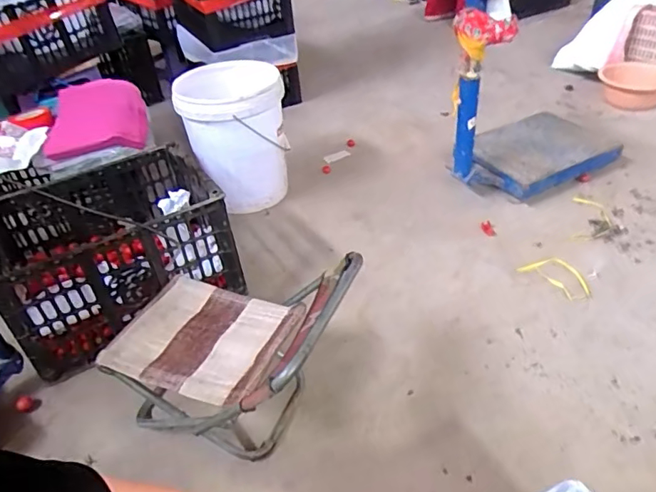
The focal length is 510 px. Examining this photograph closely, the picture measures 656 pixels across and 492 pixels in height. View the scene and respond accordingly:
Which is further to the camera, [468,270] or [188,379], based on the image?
[468,270]

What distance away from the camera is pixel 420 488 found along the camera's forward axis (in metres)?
0.85

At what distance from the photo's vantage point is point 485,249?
4.296 ft

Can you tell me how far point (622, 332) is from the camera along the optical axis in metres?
1.06

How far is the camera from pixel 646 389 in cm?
95.5

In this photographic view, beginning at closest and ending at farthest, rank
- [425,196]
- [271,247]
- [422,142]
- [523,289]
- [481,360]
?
[481,360], [523,289], [271,247], [425,196], [422,142]

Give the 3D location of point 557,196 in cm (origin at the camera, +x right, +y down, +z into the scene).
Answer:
(66.0, -14.3, 146.5)

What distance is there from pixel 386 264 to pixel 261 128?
503mm

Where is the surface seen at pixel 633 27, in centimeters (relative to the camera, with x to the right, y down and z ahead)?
(112.7, -80.6, 187.6)

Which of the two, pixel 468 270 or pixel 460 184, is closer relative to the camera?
pixel 468 270

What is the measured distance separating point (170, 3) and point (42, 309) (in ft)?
4.83

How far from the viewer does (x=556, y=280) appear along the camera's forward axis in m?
1.20

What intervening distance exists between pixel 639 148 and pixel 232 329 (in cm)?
147.0

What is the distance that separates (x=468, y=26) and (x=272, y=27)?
1017mm

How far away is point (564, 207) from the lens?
4.676ft

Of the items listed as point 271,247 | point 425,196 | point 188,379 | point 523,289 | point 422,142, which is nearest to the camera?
point 188,379

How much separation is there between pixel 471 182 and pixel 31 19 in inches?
51.60

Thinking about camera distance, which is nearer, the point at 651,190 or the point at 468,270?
the point at 468,270

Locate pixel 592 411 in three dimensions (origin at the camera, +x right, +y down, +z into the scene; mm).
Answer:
(486, 303, 935)

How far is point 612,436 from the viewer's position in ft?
2.91

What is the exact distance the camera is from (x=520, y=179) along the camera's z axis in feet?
4.63

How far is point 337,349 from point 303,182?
2.291ft

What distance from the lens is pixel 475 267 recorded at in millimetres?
1248
